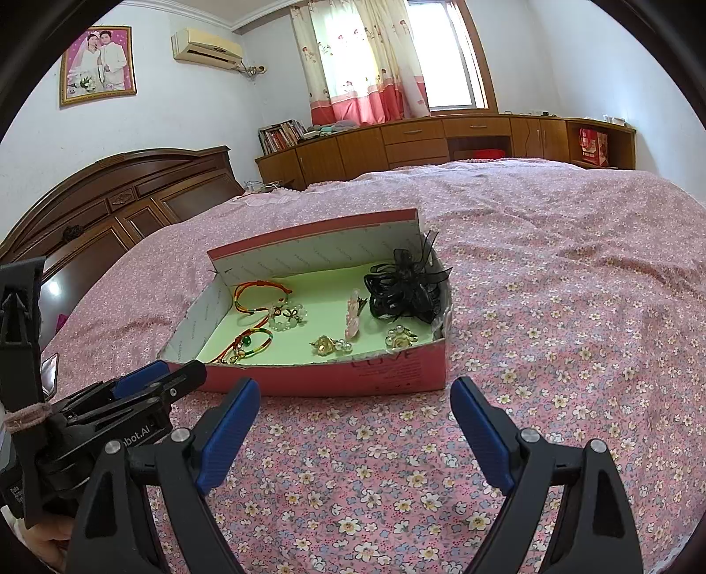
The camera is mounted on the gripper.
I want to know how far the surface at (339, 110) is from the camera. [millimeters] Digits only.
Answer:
2032
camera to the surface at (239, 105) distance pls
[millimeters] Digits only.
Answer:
1782
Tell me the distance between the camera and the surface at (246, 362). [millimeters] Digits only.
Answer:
257
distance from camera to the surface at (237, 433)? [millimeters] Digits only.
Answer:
83
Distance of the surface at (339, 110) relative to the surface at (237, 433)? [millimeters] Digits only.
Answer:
2694
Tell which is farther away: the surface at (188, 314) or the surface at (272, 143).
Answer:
surface at (272, 143)
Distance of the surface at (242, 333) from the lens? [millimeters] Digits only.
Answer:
289
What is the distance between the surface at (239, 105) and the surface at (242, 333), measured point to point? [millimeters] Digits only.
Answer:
2533
